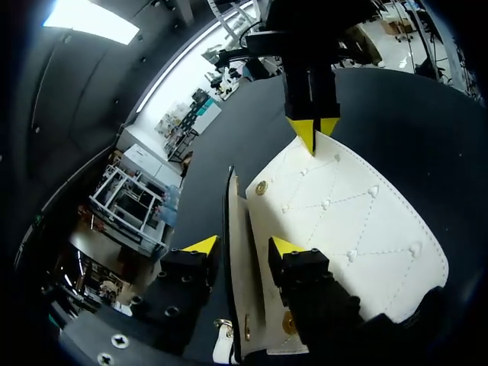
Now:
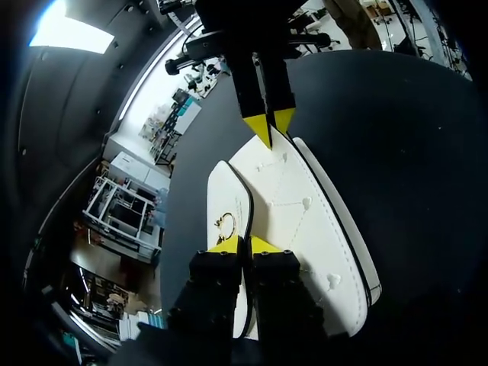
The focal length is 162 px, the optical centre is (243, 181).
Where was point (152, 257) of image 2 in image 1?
[152, 251]
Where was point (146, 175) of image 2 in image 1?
[158, 170]
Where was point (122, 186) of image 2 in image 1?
[132, 177]
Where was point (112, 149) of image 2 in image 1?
[126, 140]
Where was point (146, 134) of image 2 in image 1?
[162, 130]
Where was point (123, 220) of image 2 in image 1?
[129, 211]
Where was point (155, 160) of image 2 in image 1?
[168, 156]
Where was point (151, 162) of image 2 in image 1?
[164, 158]
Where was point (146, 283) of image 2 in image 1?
[143, 275]
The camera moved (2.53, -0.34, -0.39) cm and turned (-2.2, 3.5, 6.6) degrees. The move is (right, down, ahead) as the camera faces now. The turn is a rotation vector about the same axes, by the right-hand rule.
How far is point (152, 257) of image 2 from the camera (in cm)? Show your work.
In image 1: (152, 251)
Lens distortion: too large to triangulate
Estimated depth ~ 274.2 cm
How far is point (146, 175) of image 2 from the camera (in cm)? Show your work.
In image 1: (158, 170)
Lens distortion: too large to triangulate
Estimated depth ~ 433.0 cm
